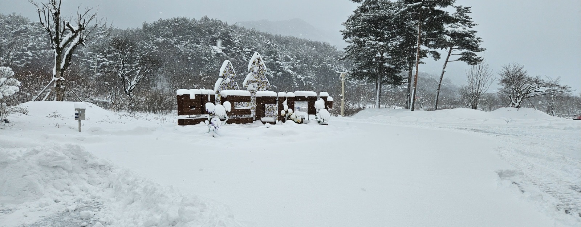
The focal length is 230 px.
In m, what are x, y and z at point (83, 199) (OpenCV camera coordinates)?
(-2.47, 1.03, 2.76)

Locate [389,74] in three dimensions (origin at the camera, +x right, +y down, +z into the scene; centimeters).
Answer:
(889, -353, 2066)

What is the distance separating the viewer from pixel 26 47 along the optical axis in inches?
1241

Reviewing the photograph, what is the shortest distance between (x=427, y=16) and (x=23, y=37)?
50.9m

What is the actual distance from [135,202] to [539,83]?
2367cm

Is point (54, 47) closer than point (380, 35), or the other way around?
point (54, 47)

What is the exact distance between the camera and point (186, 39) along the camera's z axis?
39.4 m

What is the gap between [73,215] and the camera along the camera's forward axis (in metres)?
2.41

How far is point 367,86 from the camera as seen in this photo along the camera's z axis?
150 feet

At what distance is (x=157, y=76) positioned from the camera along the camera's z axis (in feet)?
114

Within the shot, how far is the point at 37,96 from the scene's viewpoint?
9.77m

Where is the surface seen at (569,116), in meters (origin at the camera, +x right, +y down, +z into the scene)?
(29.60, 0.33, 24.47)

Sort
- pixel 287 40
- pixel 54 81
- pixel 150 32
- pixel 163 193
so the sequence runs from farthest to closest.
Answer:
pixel 287 40 > pixel 150 32 > pixel 54 81 > pixel 163 193

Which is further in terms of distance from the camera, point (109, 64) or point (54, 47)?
point (109, 64)

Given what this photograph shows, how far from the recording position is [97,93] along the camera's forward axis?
63.7ft

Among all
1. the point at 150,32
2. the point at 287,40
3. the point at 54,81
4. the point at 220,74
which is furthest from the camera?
the point at 287,40

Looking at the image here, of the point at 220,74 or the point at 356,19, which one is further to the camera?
the point at 356,19

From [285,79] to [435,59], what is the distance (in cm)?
2394

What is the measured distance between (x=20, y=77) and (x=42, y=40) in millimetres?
31660

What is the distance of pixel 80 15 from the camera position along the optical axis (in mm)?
12391

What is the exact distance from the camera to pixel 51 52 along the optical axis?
34.9 meters

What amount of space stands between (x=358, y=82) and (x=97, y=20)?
43939 millimetres

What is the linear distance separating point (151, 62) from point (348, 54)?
1835 cm
